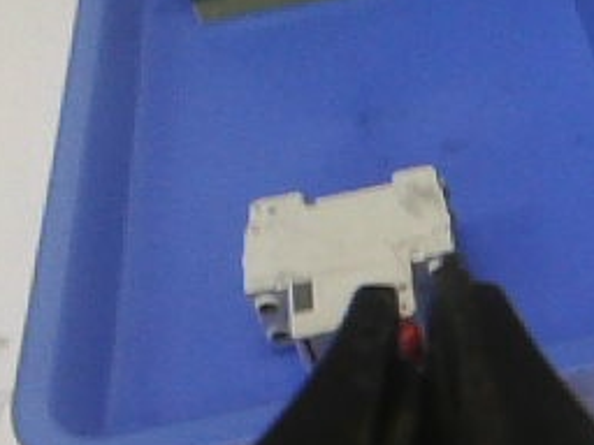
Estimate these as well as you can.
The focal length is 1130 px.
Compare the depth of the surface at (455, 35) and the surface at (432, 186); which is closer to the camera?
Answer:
surface at (432, 186)
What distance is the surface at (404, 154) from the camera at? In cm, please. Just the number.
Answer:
48.6
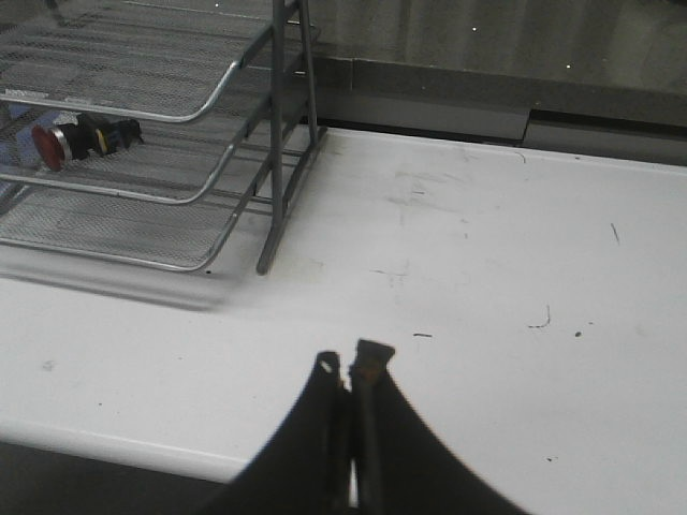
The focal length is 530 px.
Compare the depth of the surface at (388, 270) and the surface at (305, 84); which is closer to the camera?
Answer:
surface at (388, 270)
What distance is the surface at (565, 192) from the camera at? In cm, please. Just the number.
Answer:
60.5
